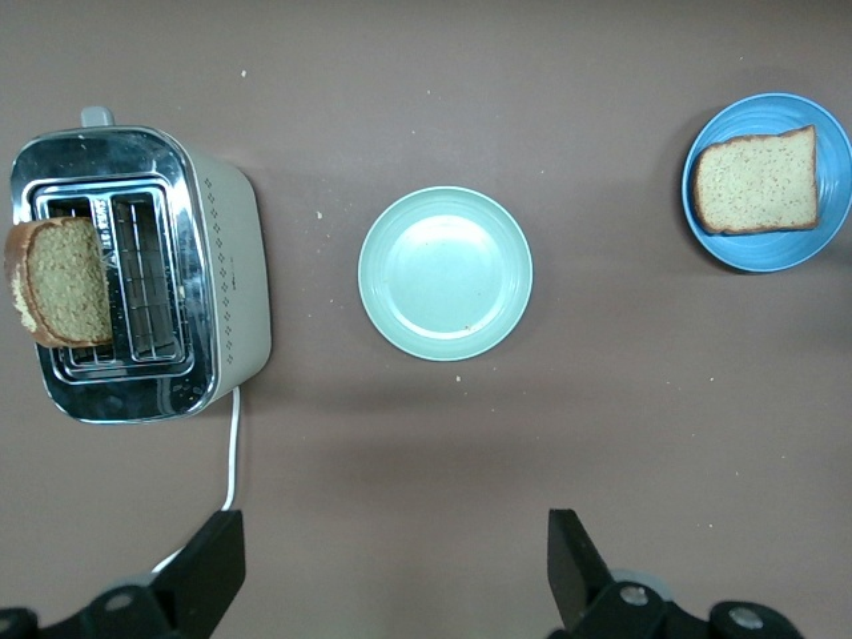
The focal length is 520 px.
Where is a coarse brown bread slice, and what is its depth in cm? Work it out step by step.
Location: (55, 266)
Opposite edges: (46, 220), (67, 346)
Size in the image = sqrt((67 - 46)^2 + (346 - 220)^2) = 128 px
Physical size: about 9.9 cm
Distance from the camera = focal length * physical size / size in the image = 520 * 9.9 / 128 = 40.2 cm
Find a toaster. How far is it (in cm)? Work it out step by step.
Location: (169, 209)
Opposite edges: (121, 126), (170, 416)
Size in the image = sqrt((170 - 121)^2 + (416 - 126)^2) = 294 px
Physical size: about 24.2 cm
Distance from the camera = focal length * physical size / size in the image = 520 * 24.2 / 294 = 42.8 cm
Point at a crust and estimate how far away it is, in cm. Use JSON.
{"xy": [19, 240], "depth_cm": 37.9}
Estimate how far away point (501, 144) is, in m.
0.59
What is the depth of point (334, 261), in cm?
60.6
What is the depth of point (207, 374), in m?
0.44
